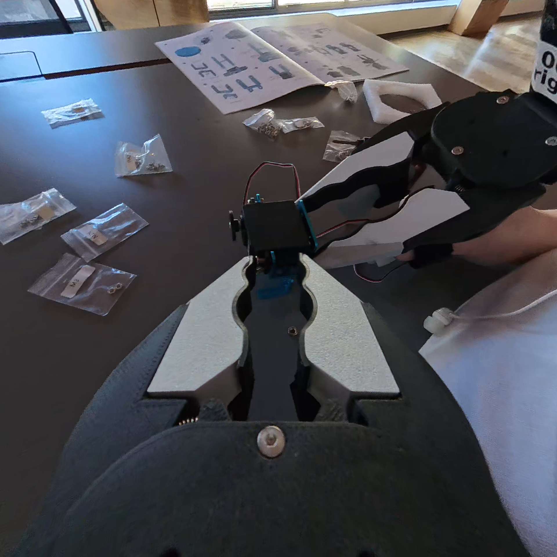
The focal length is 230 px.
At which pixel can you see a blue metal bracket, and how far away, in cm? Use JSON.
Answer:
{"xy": [307, 226], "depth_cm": 16.0}

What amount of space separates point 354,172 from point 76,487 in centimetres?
19.2

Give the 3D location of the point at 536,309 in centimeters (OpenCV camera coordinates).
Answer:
(14.7, 1.8, 13.4)

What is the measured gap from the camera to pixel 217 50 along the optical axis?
0.43 metres

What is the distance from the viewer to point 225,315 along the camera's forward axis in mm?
89

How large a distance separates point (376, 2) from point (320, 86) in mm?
5193

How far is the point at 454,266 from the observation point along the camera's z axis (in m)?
0.23

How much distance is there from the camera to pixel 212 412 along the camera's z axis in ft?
0.19

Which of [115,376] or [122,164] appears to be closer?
[115,376]

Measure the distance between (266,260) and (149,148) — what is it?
0.720 feet

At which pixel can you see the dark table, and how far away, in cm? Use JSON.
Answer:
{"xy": [180, 195], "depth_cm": 25.0}

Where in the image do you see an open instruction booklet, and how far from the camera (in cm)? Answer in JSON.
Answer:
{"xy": [271, 60], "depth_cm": 41.3}

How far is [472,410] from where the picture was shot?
11.9 cm

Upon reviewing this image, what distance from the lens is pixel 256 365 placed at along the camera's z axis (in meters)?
0.17

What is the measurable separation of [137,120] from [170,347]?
366mm

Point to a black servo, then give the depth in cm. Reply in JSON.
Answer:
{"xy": [276, 226], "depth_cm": 15.5}

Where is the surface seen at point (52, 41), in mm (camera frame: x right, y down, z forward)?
(-400, -419, 414)

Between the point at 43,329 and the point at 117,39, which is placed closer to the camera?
the point at 43,329

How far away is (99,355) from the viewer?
0.17 m

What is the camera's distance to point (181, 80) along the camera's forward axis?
379 millimetres

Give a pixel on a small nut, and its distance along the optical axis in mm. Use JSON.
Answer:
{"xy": [291, 331], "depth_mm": 185}

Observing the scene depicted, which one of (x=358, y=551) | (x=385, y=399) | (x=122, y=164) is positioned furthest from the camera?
(x=122, y=164)
